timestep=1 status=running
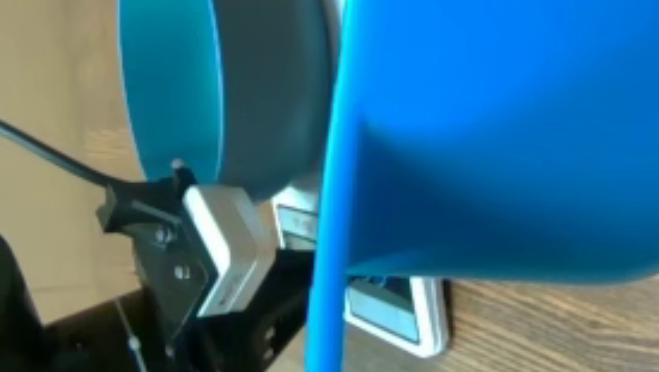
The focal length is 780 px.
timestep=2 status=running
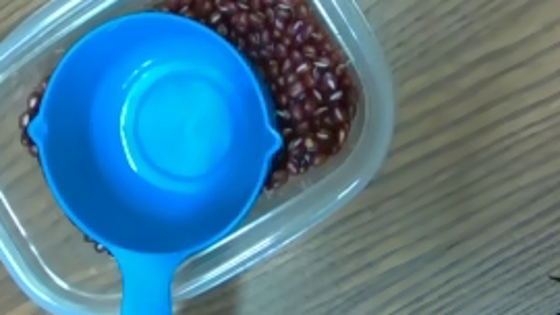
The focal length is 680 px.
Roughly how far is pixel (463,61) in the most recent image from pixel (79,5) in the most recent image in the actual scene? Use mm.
169 mm

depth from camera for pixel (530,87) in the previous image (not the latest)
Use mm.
94 mm

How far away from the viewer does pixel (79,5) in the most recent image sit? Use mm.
237 mm

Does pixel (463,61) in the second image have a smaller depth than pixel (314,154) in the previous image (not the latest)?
Yes

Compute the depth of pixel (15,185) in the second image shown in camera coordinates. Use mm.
319 mm

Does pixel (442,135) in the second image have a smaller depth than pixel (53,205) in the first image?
Yes

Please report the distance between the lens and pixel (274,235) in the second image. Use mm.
251 mm

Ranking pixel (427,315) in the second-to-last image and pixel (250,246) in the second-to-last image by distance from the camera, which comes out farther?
Pixel (427,315) in the second-to-last image

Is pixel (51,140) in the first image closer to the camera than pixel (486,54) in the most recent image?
No

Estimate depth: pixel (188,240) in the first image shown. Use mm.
306 mm

